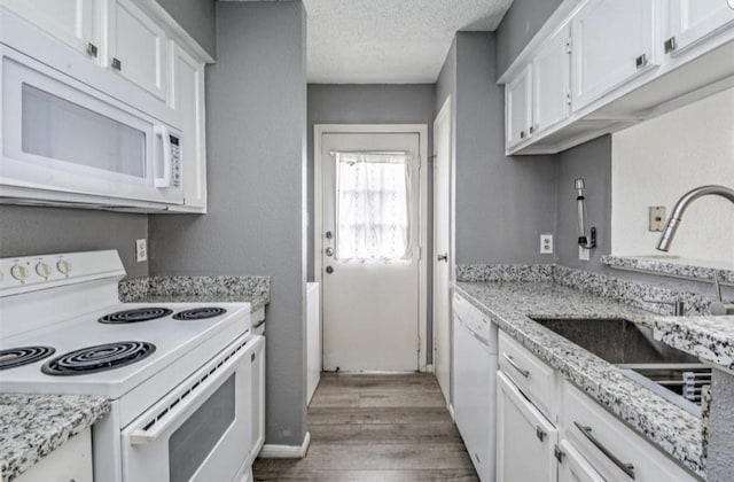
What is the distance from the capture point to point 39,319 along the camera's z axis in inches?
51.7

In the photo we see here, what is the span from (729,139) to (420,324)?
94.9 inches

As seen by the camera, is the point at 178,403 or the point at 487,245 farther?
the point at 487,245

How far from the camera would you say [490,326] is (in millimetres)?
1608

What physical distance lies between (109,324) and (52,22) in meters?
0.98

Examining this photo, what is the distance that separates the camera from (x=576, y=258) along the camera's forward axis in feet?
7.07

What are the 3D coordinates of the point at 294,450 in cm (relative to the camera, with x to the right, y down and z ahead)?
(-40, 114, 213)

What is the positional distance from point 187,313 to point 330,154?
6.85 ft

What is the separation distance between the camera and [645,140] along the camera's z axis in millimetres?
1702

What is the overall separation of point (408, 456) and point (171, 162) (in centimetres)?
191

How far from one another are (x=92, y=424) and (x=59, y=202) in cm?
80

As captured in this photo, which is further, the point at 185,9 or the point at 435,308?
the point at 435,308

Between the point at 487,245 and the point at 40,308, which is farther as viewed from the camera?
the point at 487,245

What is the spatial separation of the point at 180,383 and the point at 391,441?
1.53 m

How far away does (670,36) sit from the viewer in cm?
105

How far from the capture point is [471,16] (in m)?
2.27

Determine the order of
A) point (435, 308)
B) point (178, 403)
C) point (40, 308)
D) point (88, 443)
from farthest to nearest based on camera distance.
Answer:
point (435, 308)
point (40, 308)
point (178, 403)
point (88, 443)

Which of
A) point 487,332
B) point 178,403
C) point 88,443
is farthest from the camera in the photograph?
point 487,332

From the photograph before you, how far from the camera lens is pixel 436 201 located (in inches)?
127

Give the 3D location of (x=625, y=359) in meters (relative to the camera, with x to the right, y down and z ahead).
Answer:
(0.91, 0.42, 1.38)

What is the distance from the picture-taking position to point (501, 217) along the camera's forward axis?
2.44m

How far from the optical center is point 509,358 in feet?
4.68

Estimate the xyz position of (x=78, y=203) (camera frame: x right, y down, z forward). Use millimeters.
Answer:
(-969, -125, 1311)
